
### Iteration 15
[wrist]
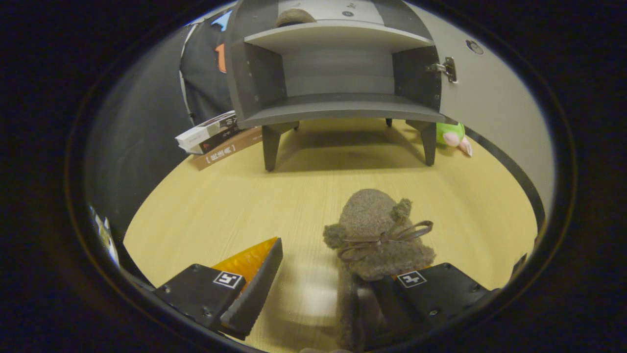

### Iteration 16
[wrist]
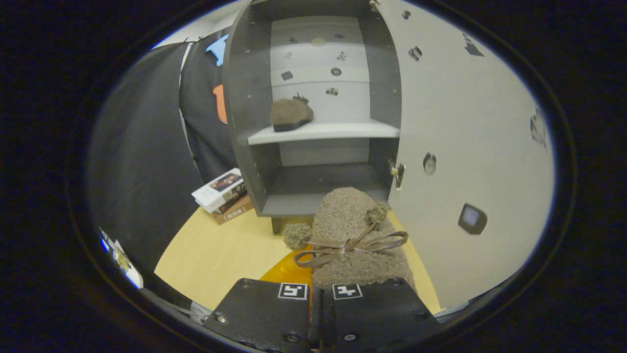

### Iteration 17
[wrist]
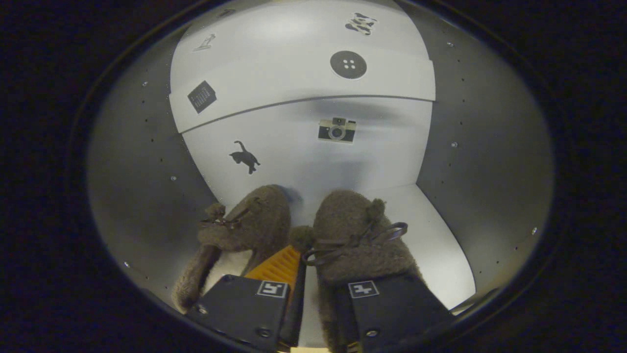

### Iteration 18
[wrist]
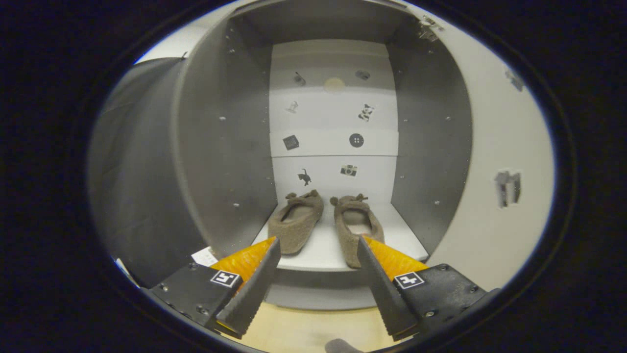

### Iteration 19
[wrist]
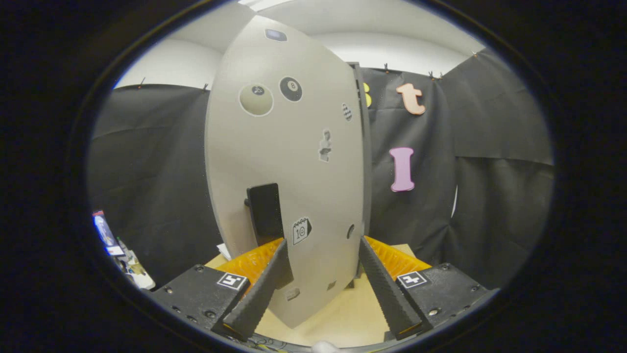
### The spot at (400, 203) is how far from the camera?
89.1cm

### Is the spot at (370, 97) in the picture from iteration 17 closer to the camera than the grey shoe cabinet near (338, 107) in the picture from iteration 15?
Yes

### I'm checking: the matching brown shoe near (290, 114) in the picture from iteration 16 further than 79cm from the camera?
No

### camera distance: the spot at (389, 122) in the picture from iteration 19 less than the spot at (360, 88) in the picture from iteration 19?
No

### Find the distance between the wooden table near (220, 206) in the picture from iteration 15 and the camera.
23.4cm

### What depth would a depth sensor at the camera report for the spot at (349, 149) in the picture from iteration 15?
37.2cm

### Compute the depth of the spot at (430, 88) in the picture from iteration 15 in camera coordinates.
19.5cm

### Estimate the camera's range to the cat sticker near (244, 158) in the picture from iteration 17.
17.4cm

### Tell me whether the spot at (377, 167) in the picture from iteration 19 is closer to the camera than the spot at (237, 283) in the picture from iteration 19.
No

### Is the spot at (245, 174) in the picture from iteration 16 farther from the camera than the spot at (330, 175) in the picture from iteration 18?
No

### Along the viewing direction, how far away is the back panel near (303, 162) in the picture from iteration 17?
18.4cm

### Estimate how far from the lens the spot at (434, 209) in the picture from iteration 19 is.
81.8cm

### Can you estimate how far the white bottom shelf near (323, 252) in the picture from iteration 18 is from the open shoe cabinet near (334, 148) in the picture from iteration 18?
27.7cm

